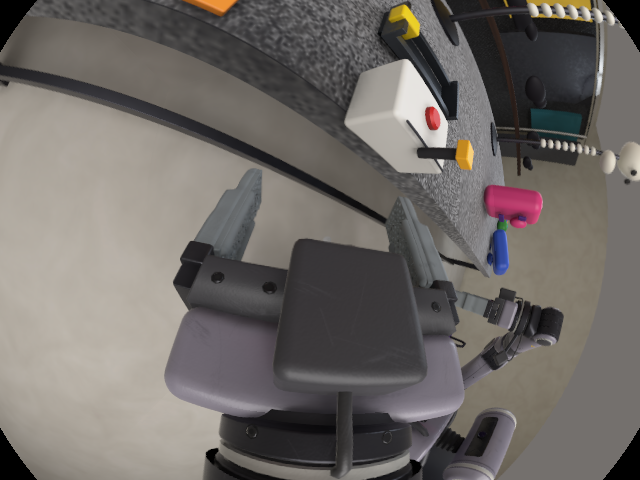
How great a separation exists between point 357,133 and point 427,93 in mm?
127

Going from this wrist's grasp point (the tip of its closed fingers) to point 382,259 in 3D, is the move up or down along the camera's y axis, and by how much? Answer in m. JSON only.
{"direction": "down", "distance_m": 0.035}

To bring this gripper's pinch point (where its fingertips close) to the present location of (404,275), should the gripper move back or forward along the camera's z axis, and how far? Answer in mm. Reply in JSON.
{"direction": "back", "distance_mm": 102}

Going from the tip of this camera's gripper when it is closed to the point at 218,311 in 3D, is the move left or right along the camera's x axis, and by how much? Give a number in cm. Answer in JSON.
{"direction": "left", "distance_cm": 3.7}

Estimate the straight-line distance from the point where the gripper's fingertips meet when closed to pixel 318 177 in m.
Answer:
1.128

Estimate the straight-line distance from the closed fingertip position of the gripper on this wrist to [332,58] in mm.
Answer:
242

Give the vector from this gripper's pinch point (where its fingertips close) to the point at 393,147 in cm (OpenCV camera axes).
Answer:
(10.0, -10.3, 13.5)

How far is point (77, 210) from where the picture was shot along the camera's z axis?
0.498m

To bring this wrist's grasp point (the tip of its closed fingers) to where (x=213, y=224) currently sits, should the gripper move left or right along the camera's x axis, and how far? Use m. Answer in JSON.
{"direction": "left", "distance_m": 0.056}

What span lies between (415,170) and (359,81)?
0.170 metres

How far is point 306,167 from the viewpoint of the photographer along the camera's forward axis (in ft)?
3.841

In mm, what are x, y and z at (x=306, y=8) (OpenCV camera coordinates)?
(-19, -327, 193)

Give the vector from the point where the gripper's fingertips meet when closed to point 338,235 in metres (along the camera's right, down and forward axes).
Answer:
(0.112, 0.001, 1.270)

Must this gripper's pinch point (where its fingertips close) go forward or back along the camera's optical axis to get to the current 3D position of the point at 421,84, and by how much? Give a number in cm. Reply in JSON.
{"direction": "forward", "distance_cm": 8.2}

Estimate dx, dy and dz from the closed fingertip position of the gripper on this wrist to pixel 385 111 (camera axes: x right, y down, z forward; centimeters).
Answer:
(7.0, -11.9, 6.7)

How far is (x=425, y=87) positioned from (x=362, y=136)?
0.413ft

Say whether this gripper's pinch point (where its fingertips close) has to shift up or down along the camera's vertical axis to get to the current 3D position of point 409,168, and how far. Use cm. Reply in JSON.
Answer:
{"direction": "up", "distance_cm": 8.9}

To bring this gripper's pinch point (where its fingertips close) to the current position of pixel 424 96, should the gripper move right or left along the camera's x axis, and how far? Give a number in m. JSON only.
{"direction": "right", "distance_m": 0.141}

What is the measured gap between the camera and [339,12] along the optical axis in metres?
0.226

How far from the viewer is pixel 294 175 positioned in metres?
0.862
